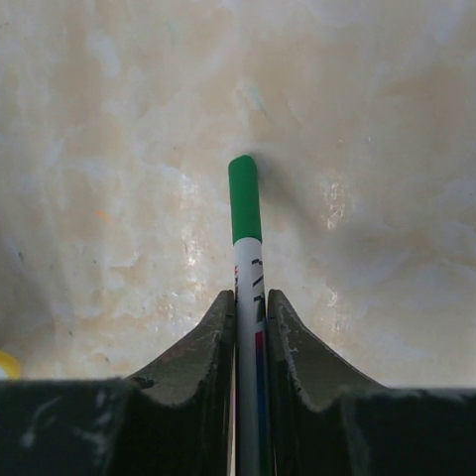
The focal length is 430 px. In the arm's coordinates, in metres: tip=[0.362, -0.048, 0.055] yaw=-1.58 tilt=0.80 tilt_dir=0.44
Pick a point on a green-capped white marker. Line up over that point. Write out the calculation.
Green-capped white marker: pixel (245, 223)
Where the gripper would land: (295, 274)
Error right in the picture ~ -0.009 m
Error up in the picture ~ 0.025 m
Picture right, in the arm's axes = (cos(yaw), sin(yaw)) = (cos(-1.58), sin(-1.58)) = (-0.009, -1.000)
Picture up, in the arm's axes = (-sin(yaw), cos(yaw)) = (1.000, -0.009)
Move = error right * picture right + error up * picture up = -0.009 * (-0.009, -1.000) + 0.025 * (1.000, -0.009) = (0.025, 0.009) m
Goal = tip + move = (0.362, -0.048) + (0.025, 0.009) = (0.387, -0.039) m
Distance to move = sqrt(0.025**2 + 0.009**2) = 0.027 m
Lined up before moving (within 0.02 m)? 0.027 >= 0.02, so no
